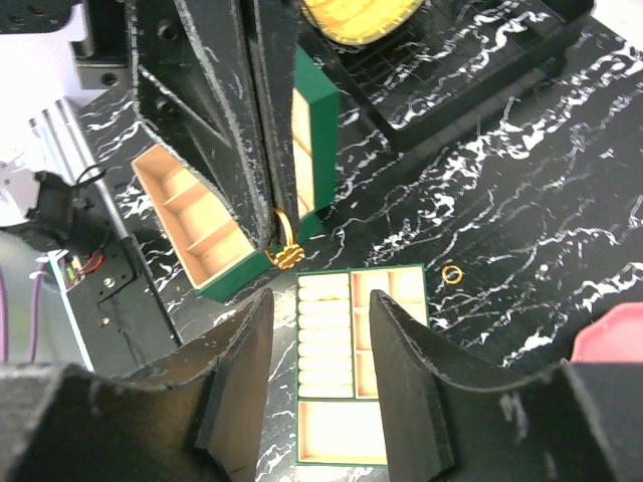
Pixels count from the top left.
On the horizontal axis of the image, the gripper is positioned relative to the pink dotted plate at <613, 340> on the left.
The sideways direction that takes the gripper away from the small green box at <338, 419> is left.
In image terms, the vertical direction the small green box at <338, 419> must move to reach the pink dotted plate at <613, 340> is up.
